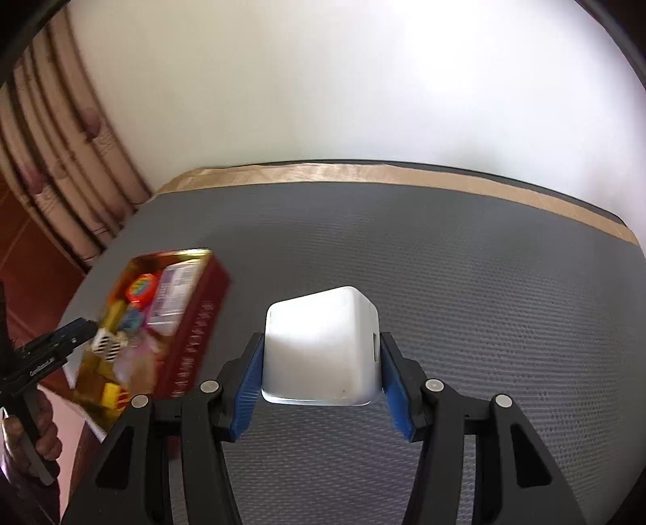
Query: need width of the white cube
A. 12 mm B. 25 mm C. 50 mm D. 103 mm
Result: C.
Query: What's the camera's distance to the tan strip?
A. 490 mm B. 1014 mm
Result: A.
